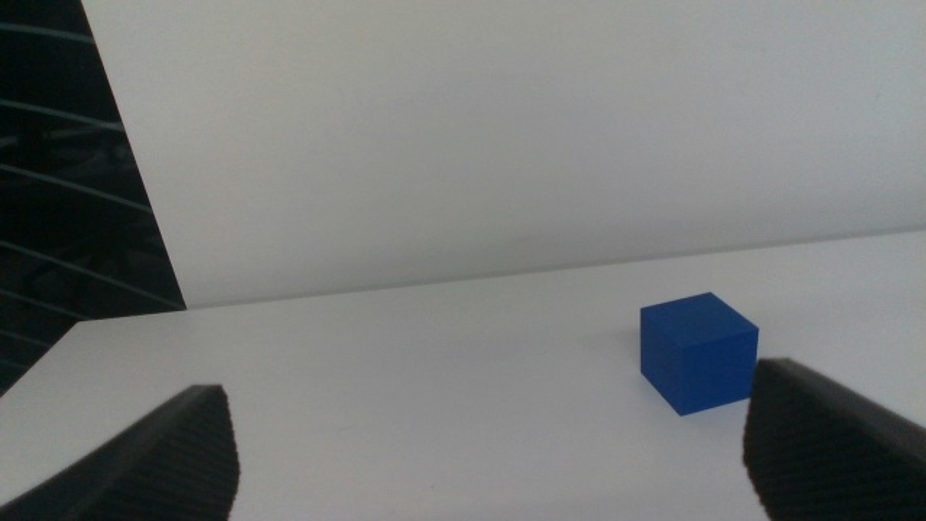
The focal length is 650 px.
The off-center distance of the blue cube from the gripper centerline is 0.136 m right.
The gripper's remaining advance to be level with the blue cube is 0.242 m.
